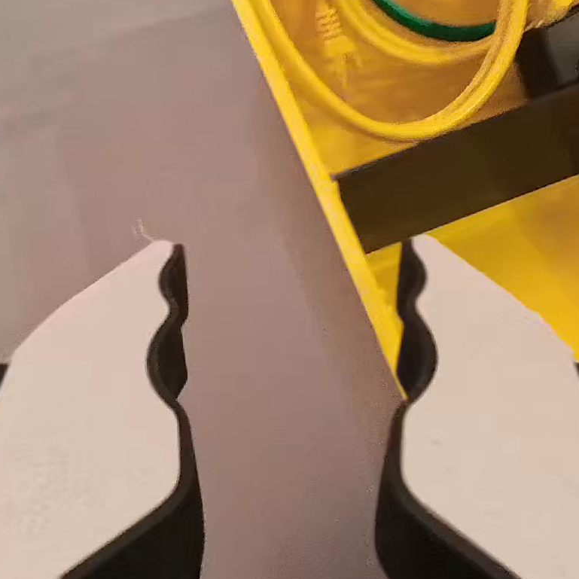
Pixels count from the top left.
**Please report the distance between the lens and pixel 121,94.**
around 32.9 cm

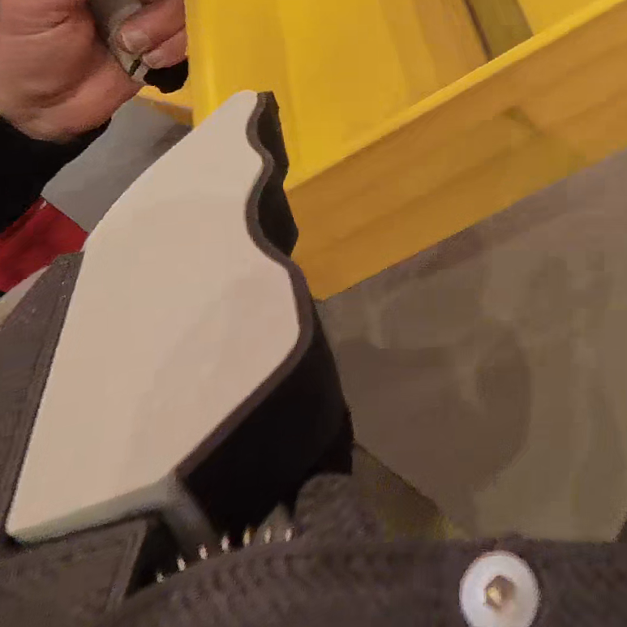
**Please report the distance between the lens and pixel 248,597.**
around 5.9 cm

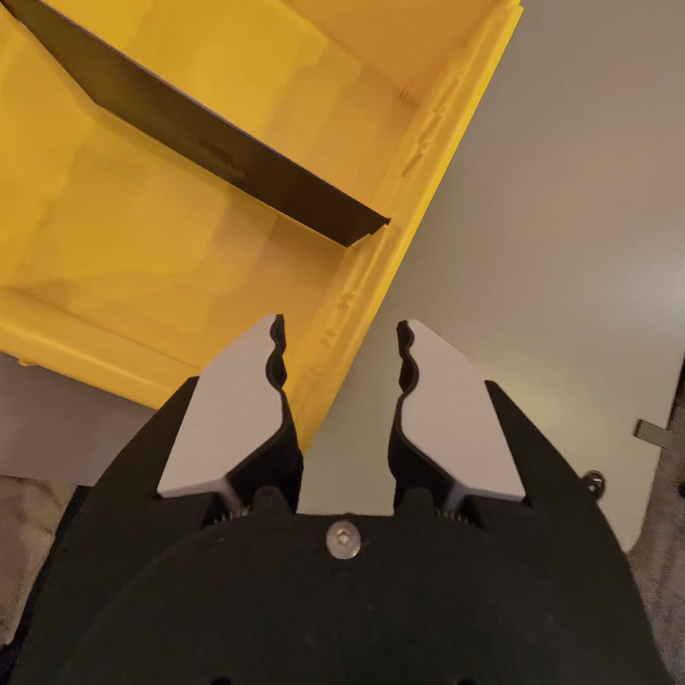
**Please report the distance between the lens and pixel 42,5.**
around 11.7 cm

